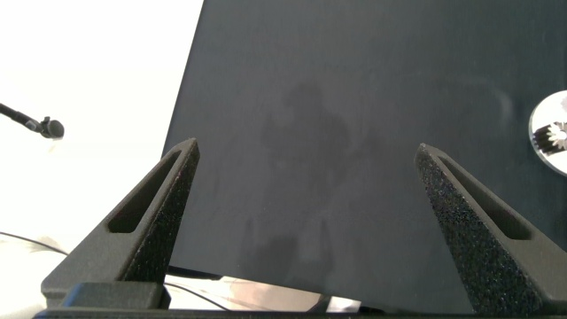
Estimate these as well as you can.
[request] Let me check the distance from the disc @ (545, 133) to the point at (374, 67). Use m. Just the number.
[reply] 0.260
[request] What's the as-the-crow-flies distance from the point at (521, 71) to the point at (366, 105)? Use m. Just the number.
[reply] 0.251
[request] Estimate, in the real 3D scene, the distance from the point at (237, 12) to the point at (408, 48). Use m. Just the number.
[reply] 0.290
